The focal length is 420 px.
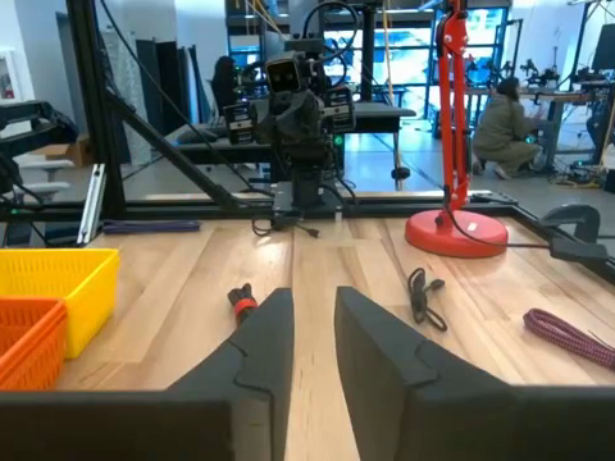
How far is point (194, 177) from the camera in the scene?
73.9 centimetres

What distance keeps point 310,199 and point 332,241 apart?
12.8 cm

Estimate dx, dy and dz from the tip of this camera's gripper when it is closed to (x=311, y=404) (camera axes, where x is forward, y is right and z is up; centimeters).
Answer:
(22.2, 0.1, -12.0)

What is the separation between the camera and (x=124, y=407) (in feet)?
0.11

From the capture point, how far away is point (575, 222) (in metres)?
0.68

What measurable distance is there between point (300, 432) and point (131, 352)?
0.614 feet

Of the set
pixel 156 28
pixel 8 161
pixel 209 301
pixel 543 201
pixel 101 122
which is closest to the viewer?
pixel 209 301

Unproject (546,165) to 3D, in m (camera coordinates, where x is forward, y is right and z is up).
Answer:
(4.652, 2.562, 0.697)

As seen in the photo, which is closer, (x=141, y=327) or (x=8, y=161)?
(x=141, y=327)

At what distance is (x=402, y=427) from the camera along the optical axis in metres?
0.07

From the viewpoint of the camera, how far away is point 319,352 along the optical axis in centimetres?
39.4

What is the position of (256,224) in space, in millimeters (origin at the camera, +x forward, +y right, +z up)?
(738, -92, 10)

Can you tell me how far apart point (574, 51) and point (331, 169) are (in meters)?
4.88

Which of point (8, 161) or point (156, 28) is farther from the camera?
point (156, 28)

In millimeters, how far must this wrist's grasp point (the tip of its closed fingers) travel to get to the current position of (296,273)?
447

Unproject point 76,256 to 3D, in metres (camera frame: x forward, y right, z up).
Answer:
(0.440, -0.256, -0.029)

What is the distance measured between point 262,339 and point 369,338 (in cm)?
2.0

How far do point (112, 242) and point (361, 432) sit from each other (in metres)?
0.66

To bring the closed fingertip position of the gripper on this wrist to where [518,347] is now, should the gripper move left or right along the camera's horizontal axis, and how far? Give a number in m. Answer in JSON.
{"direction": "right", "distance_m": 0.197}

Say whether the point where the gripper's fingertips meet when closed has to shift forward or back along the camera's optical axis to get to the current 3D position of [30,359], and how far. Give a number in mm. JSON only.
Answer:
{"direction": "forward", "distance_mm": 184}

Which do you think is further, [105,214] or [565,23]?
[565,23]

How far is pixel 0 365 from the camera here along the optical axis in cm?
26.1

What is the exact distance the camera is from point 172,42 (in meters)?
4.84

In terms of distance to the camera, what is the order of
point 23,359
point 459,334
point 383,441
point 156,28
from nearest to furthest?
point 383,441, point 23,359, point 459,334, point 156,28

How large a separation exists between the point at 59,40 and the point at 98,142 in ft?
16.80

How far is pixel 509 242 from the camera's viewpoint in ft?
2.14

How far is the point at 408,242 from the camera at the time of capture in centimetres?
65.5
